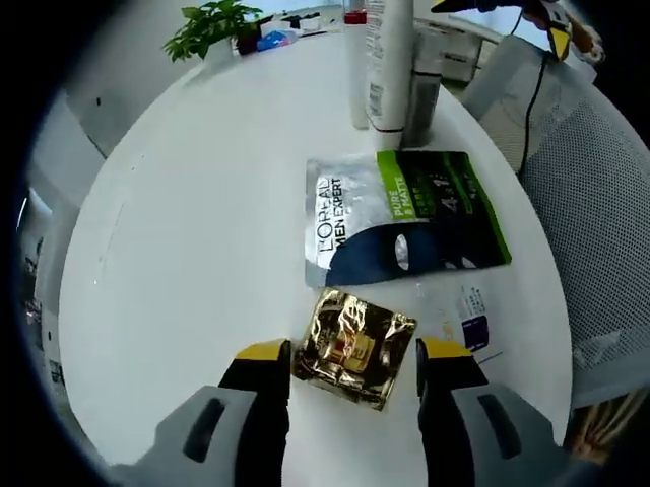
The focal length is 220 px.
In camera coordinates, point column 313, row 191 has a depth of 0.170 metres.
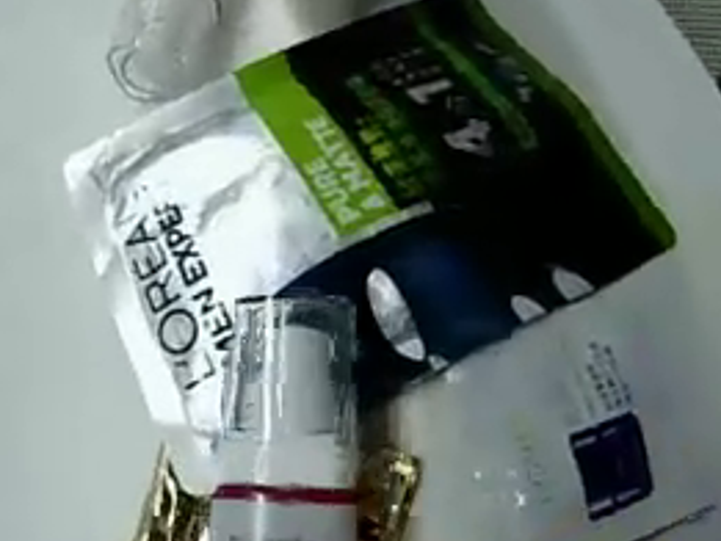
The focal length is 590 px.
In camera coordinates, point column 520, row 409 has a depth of 0.140 metres.
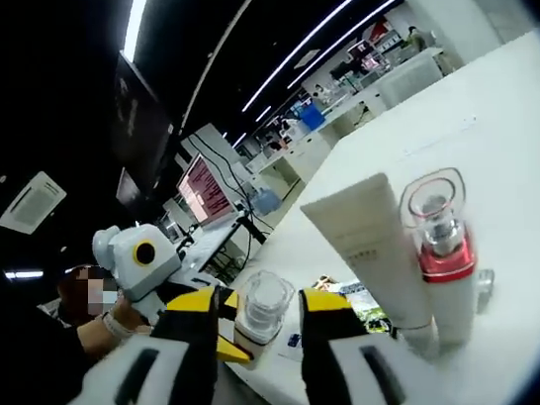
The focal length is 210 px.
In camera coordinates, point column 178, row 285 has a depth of 0.197 metres.
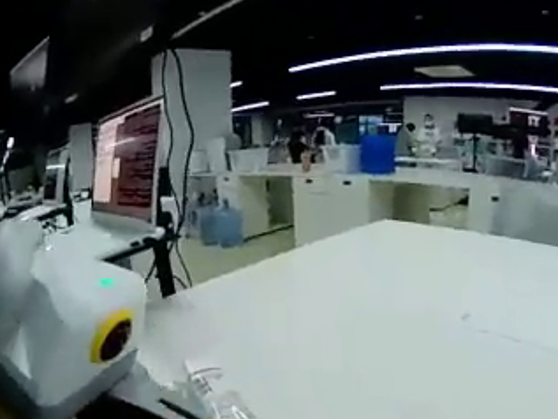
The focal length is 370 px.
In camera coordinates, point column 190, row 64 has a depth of 4.747 metres.
